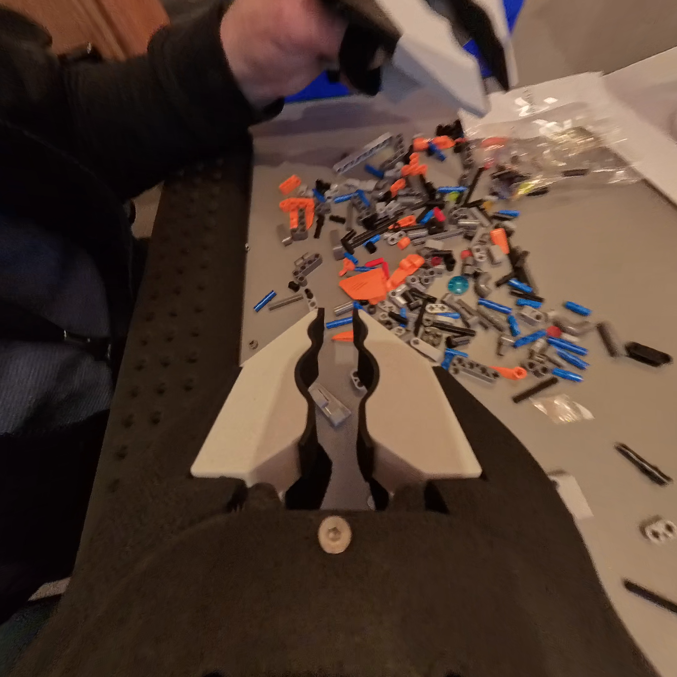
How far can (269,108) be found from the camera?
0.271m

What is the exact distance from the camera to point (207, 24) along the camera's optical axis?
0.738ft

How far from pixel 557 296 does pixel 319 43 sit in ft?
0.794

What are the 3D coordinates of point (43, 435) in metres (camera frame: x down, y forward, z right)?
(0.061, 0.179, -0.187)

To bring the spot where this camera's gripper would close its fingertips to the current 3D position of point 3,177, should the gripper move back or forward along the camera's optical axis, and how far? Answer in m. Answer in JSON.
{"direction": "forward", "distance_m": 0.054}

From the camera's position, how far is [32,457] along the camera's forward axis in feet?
0.576

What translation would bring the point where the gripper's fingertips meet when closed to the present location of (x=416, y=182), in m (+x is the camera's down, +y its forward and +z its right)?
(-0.131, 0.114, 0.073)

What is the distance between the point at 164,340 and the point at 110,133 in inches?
8.82

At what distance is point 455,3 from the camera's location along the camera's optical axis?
164mm

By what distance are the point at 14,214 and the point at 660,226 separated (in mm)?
490

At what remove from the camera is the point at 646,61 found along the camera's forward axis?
0.275 meters

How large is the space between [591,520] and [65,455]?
33.3 centimetres

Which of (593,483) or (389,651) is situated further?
(593,483)

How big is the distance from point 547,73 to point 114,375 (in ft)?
1.709

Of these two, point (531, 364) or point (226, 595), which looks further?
point (531, 364)

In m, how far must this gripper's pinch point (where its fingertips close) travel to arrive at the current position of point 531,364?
0.139

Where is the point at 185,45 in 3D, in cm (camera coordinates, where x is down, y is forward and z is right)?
(-23.9, 23.2, -12.5)

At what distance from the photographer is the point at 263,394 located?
0.083 meters

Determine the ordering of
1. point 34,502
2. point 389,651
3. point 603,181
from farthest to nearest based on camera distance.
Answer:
1. point 603,181
2. point 34,502
3. point 389,651

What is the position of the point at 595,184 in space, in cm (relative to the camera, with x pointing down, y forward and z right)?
(-13.0, 24.0, 21.7)

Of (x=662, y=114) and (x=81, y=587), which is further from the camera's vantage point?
(x=662, y=114)

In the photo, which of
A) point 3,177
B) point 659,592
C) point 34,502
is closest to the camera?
point 659,592

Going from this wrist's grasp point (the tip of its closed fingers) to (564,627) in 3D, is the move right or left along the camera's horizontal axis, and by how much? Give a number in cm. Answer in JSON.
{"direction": "right", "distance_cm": 3.1}

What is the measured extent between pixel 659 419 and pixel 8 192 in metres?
0.467

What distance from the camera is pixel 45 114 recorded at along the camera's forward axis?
0.855 feet

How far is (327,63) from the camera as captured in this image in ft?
0.729

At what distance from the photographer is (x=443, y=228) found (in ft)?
0.805
